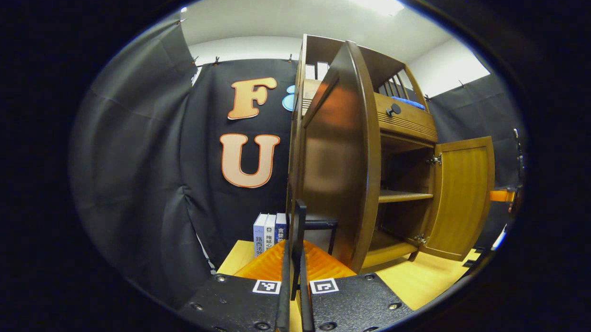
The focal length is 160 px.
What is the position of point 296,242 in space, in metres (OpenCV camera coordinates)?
(0.001, 0.071, 0.111)

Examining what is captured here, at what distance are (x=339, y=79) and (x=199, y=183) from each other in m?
0.93

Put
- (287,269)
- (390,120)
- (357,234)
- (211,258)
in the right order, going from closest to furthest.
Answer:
(287,269)
(357,234)
(390,120)
(211,258)

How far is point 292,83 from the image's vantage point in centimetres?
77.9

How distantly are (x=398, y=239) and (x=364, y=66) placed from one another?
815mm

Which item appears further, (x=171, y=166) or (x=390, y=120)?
(x=171, y=166)

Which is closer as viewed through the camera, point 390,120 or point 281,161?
point 390,120

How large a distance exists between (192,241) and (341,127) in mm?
1053

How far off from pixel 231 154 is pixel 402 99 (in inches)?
34.93

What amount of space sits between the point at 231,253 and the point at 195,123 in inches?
34.35

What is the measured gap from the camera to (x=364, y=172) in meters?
0.12

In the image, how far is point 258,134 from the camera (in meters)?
0.79

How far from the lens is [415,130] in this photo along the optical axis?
0.40 meters

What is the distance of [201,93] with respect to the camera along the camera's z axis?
77.1 cm

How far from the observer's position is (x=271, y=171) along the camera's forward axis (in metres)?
0.79

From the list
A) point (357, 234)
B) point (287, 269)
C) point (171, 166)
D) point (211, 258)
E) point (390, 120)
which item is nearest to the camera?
point (287, 269)

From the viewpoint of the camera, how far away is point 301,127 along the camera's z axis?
383 millimetres

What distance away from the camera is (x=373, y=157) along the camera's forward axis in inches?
4.48

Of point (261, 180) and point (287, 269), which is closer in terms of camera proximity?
point (287, 269)

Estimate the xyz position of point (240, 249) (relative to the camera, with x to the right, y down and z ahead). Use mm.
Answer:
(-294, 506, 667)

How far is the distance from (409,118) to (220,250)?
1.33 metres

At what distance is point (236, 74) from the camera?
790mm

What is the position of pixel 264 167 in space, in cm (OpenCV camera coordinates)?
(-16.4, 0.7, 78.9)
